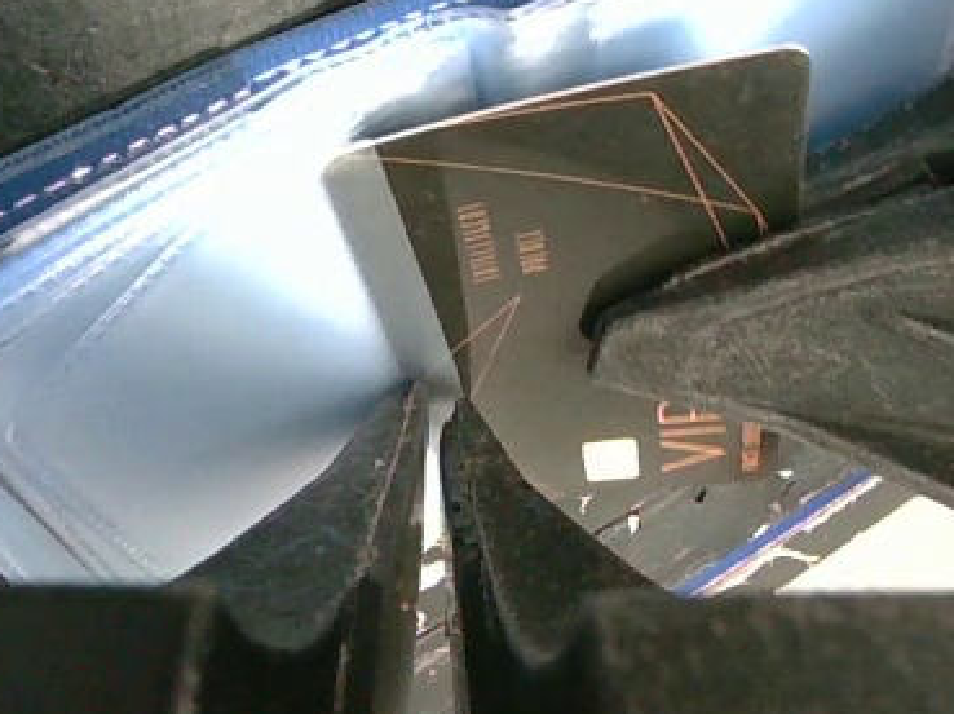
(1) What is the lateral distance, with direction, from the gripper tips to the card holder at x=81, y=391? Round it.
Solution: Left 4 centimetres.
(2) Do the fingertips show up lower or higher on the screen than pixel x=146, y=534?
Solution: Higher.
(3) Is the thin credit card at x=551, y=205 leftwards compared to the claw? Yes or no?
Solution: No.
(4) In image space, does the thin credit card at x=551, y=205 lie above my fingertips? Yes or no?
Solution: Yes.
